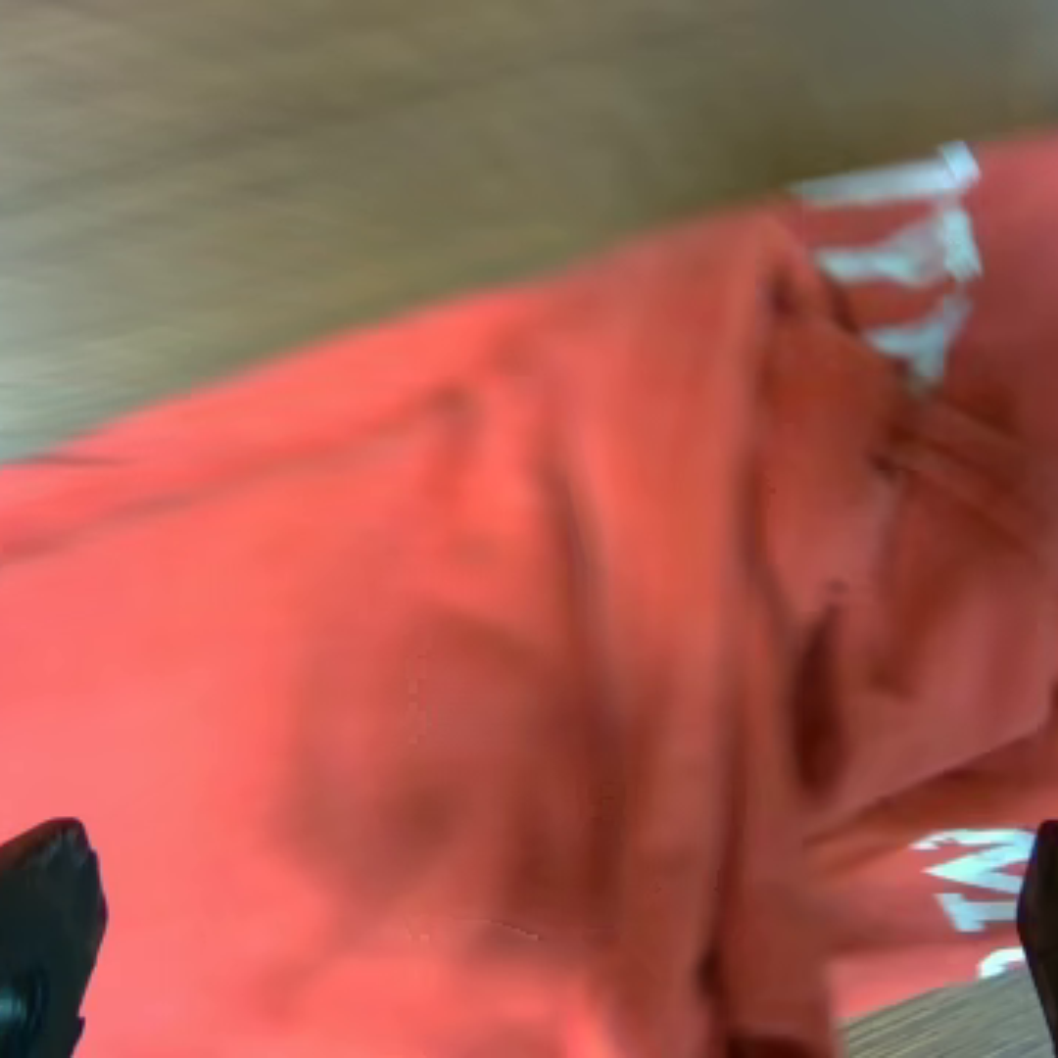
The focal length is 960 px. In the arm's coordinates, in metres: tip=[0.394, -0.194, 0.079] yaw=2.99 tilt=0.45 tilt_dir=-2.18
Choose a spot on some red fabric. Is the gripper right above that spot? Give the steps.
Red fabric: at (562, 650)
Going straight down, the gripper lands at: (465, 684)
Gap right in the image ≈ 0.018 m
Gap up in the image ≈ 0.007 m
Image right, in the arm's axes = (cos(yaw), sin(yaw)) = (cos(2.99), sin(2.99)) = (-0.989, 0.151)
Image up, in the arm's axes = (-sin(yaw), cos(yaw)) = (-0.151, -0.989)
Move = gap right × image right + gap up × image up = 0.018 × (-0.989, 0.151) + 0.007 × (-0.151, -0.989) = (-0.019, -0.004) m
Target = tip + move = (0.394, -0.194) + (-0.019, -0.004) = (0.375, -0.198) m
Length of the move = √((-0.019)² + (-0.004)²) = 0.019 m
Lined up (within 0.02 m)? 0.019 < 0.02, so yes
